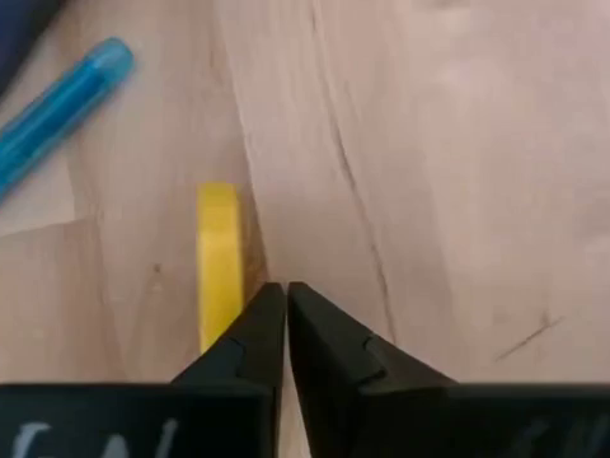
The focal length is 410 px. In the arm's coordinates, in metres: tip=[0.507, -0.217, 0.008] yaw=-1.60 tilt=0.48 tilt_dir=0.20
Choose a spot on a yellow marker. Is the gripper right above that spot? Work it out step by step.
Yellow marker: pixel (219, 248)
Where the gripper would land: (288, 303)
Gap right in the image: about -0.015 m
Gap up in the image: about 0.014 m
Image right, in the arm's axes = (cos(yaw), sin(yaw)) = (cos(-1.60), sin(-1.60)) = (-0.029, -1.000)
Image up, in the arm's axes = (-sin(yaw), cos(yaw)) = (1.000, -0.029)
Move = gap right * image right + gap up * image up = -0.015 * (-0.029, -1.000) + 0.014 * (1.000, -0.029) = (0.014, 0.015) m
New position = tip + move = (0.507, -0.217) + (0.014, 0.015) = (0.521, -0.202) m
Length of the move = sqrt(0.014^2 + 0.015^2) = 0.021 m
Lined up (within 0.02 m)? 0.021 >= 0.02, so no
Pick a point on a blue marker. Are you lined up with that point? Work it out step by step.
Blue marker: pixel (12, 145)
Where the gripper would land: (288, 303)
Gap right in the image: about -0.076 m
Gap up in the image: about 0.045 m
Image right, in the arm's axes = (cos(yaw), sin(yaw)) = (cos(-1.60), sin(-1.60)) = (-0.029, -1.000)
Image up, in the arm's axes = (-sin(yaw), cos(yaw)) = (1.000, -0.029)
Move = gap right * image right + gap up * image up = -0.076 * (-0.029, -1.000) + 0.045 * (1.000, -0.029) = (0.047, 0.075) m
New position = tip + move = (0.507, -0.217) + (0.047, 0.075) = (0.554, -0.142) m
Length of the move = sqrt(0.047^2 + 0.075^2) = 0.089 m
Lined up (within 0.02 m)? 0.089 >= 0.02, so no
